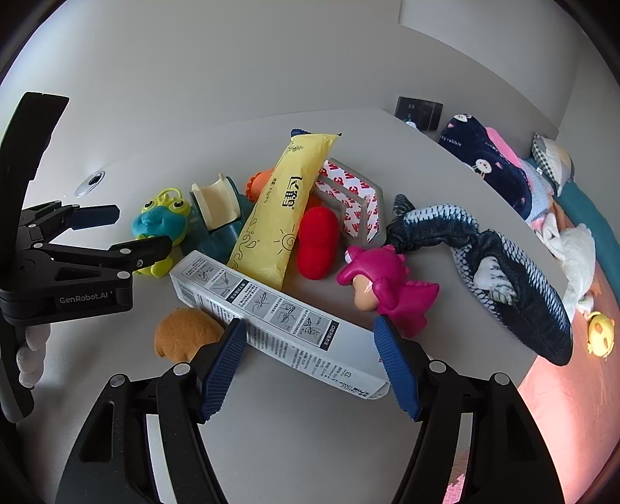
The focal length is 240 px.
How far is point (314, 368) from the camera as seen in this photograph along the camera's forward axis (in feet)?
0.40

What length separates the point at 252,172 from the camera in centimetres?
24.8

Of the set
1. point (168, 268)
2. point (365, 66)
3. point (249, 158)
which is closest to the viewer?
point (168, 268)

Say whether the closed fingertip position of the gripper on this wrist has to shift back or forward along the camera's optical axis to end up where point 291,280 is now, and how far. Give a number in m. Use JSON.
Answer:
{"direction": "forward", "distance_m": 0.039}

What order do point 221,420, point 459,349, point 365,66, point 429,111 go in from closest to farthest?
1. point 221,420
2. point 459,349
3. point 365,66
4. point 429,111

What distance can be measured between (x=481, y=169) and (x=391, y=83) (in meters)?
0.28

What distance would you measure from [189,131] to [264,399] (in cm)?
39.4

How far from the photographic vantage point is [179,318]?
117mm

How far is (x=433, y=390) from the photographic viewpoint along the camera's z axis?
0.210 feet

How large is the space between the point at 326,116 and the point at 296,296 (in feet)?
1.16

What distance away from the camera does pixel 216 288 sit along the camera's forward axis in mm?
130

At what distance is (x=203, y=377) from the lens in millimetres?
71

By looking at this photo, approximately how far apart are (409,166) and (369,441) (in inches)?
12.07

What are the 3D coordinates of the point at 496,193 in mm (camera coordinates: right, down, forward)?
(290, -104, 275)

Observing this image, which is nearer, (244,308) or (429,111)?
(244,308)

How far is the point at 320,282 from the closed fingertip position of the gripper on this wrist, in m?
0.05

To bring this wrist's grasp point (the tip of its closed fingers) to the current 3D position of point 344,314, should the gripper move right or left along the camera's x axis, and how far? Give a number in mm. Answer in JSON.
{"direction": "right", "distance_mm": 22}

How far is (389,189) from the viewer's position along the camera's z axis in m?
0.24

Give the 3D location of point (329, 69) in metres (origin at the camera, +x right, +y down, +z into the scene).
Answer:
(0.036, -0.345, 0.326)

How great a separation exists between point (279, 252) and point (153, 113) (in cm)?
33.4

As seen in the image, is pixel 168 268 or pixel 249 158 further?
pixel 249 158

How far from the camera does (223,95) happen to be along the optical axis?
0.972 ft

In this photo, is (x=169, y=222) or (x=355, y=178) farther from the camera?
(x=355, y=178)

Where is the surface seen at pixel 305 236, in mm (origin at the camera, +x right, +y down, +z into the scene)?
(-2, -15, 152)

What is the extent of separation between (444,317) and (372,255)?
0.264 feet

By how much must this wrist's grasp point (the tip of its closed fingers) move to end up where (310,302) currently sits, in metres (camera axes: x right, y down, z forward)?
(-0.001, -0.009, 0.030)

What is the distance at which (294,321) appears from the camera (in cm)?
12.3
